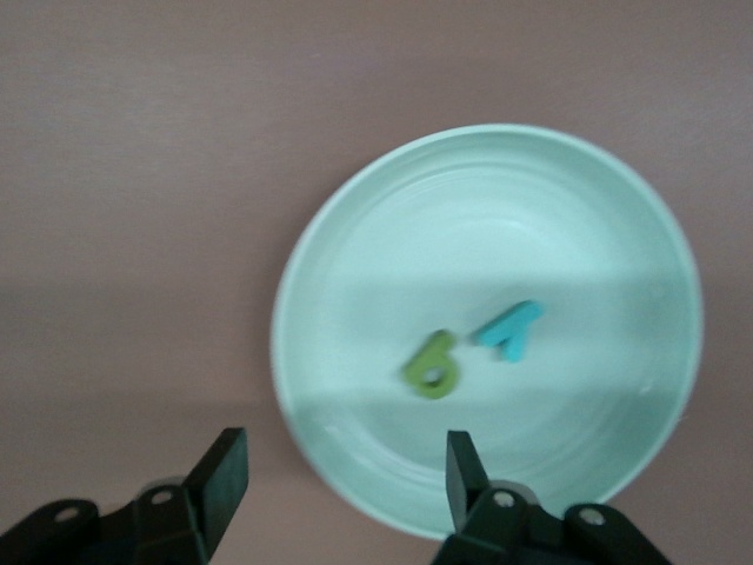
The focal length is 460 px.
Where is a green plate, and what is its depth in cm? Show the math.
Location: (353, 271)
Edge pixels: (273, 370), (698, 282)
Apparent span = √((698 − 273)² + (370 − 282)²) = 434 px
True span ≈ 19.8 cm
Depth = focal length × true span ÷ apparent span = 460 × 19.8 ÷ 434 = 21.0 cm
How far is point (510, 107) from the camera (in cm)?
21.9
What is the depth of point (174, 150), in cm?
21.6
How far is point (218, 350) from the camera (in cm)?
23.2
